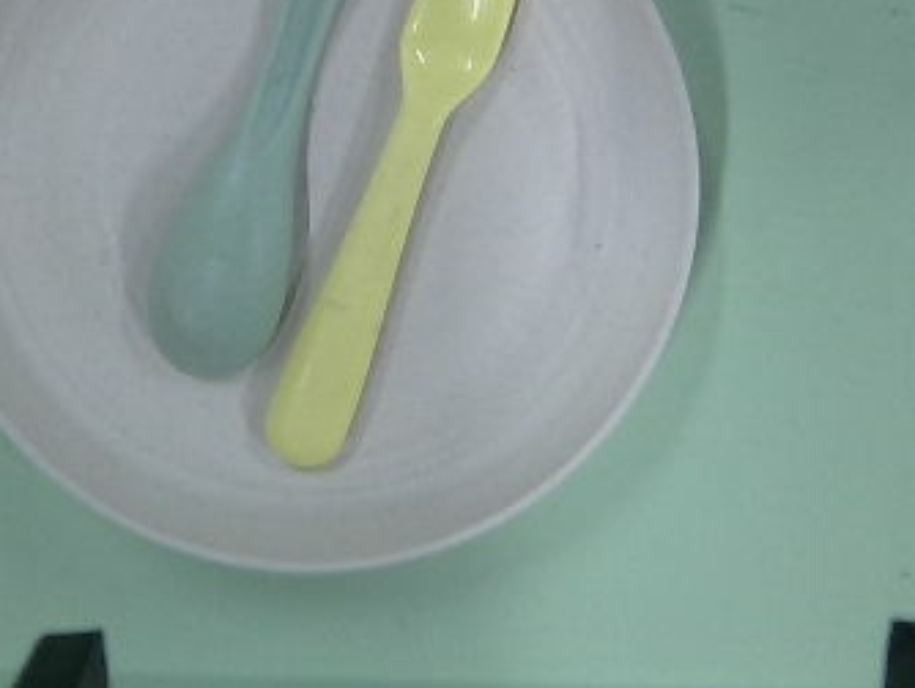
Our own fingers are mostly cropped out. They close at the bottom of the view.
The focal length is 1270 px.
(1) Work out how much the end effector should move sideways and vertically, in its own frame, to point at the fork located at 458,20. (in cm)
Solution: To center the fork located at 458,20 on the tool axis, the gripper moves 0.3 centimetres right and 8.7 centimetres up.
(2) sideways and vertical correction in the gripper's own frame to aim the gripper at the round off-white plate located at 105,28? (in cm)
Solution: It's 9.0 centimetres left and 8.5 centimetres up in the gripper's frame.
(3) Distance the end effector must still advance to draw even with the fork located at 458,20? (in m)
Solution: Still 0.181 metres.
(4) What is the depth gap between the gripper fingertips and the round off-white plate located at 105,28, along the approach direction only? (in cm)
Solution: Around 18.3 centimetres forward.
